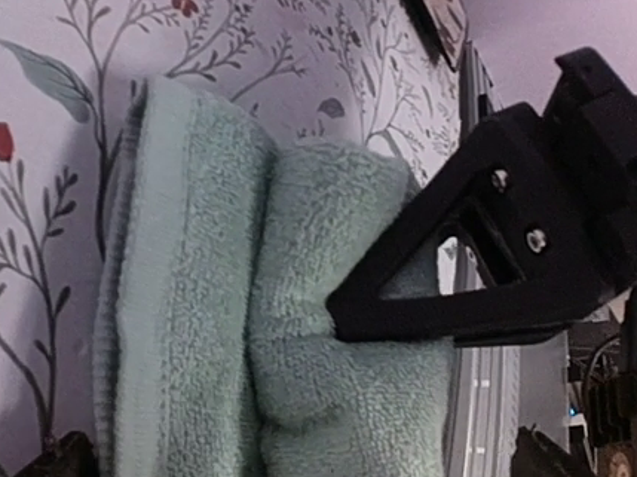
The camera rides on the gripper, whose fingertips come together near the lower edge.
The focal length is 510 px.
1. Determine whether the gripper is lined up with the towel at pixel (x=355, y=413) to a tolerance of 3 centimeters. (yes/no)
yes
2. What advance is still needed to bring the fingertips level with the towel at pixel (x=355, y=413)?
0.019 meters.
